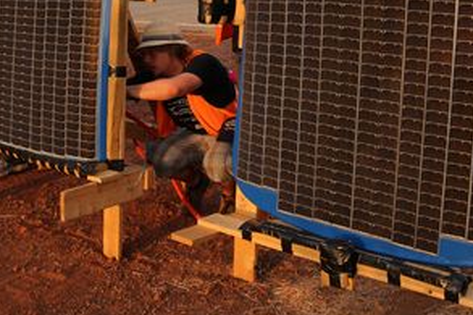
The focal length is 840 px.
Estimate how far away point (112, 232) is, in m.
4.355
